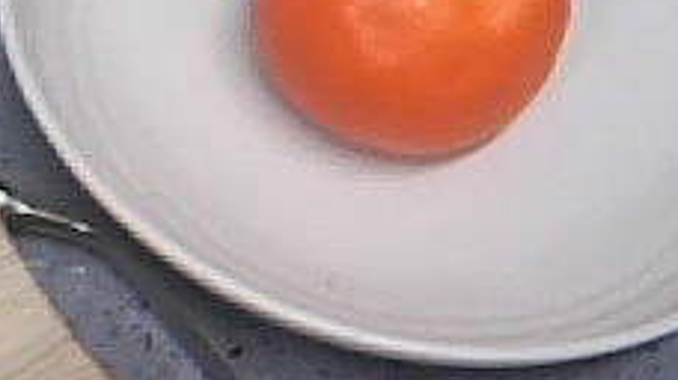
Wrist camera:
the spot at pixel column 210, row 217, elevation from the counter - 0.0 centimeters
